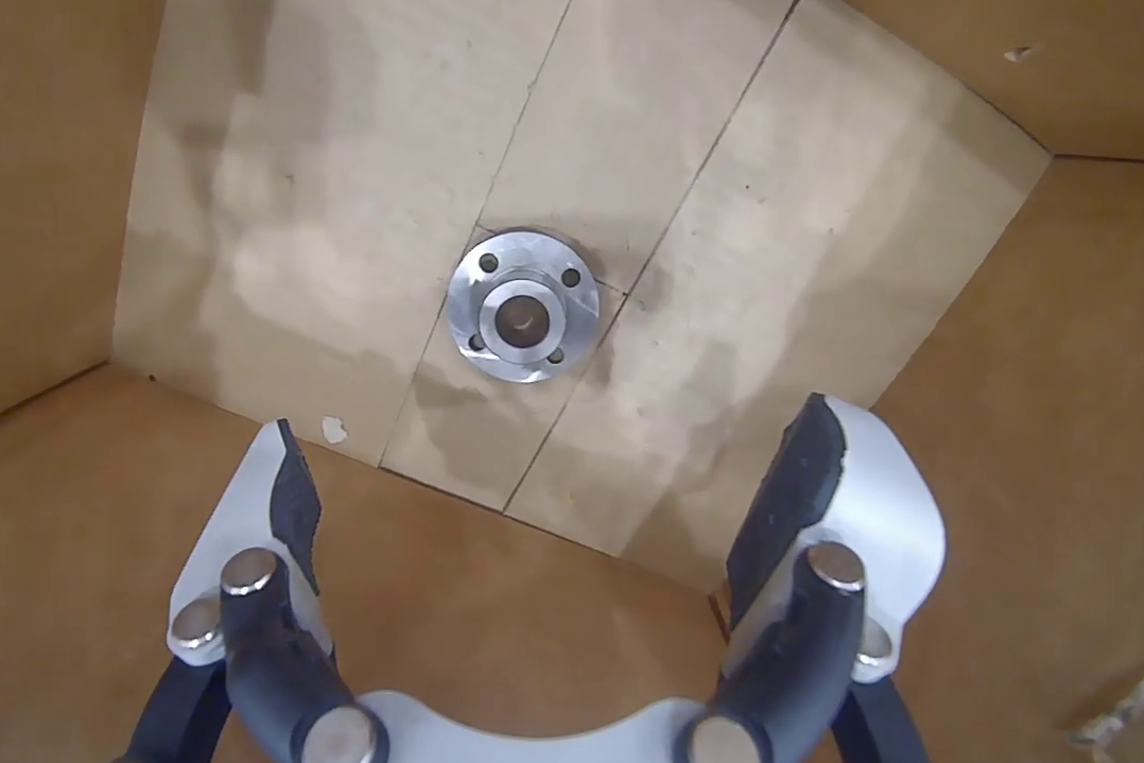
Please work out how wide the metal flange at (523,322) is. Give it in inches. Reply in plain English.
The metal flange at (523,322) has a width of 2.1 in.
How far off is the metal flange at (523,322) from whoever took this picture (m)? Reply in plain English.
The camera sees the metal flange at (523,322) at a depth of 0.179 m.
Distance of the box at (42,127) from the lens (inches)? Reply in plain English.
The z-distance from the camera to the box at (42,127) is 4.9 in.
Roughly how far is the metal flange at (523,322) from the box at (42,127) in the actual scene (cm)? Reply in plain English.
As the crow flies, the metal flange at (523,322) to the box at (42,127) is 14.3 cm.
